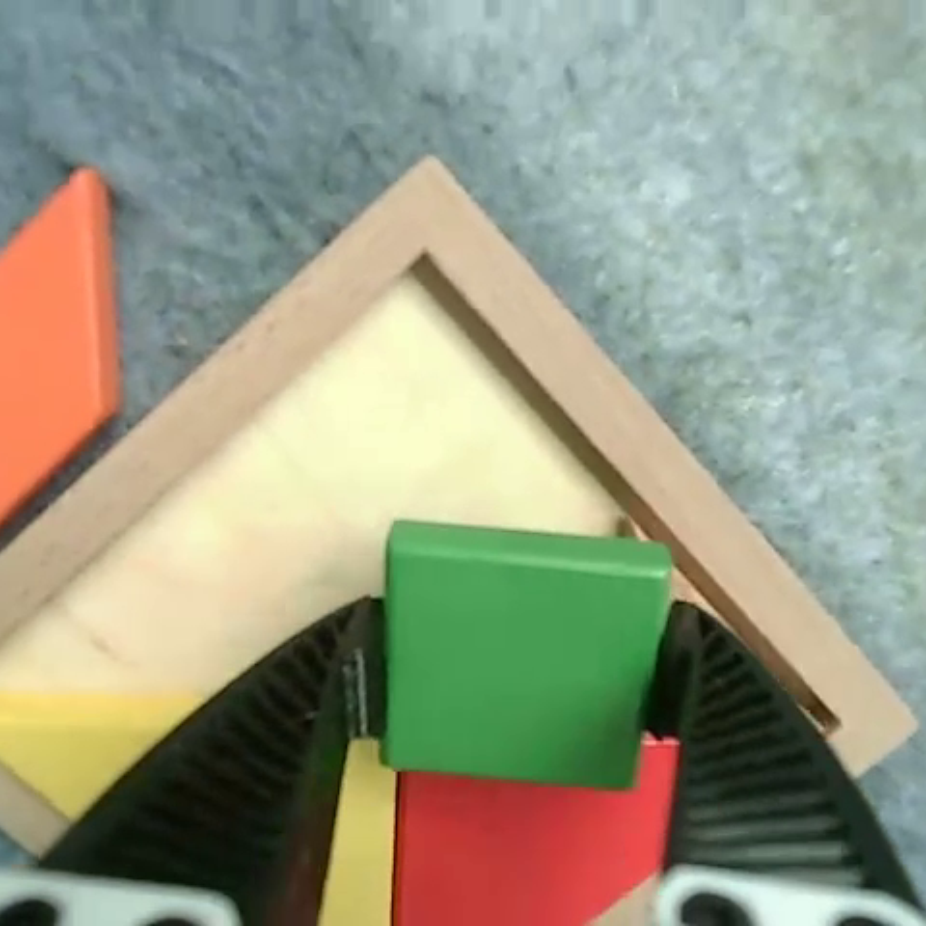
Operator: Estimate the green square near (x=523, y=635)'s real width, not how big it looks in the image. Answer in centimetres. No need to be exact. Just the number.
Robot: 4
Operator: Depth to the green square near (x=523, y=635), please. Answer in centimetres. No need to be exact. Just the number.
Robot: 11
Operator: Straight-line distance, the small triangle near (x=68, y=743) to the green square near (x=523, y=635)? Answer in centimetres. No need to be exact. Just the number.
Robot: 7
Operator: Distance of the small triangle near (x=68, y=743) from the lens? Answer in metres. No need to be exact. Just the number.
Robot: 0.13
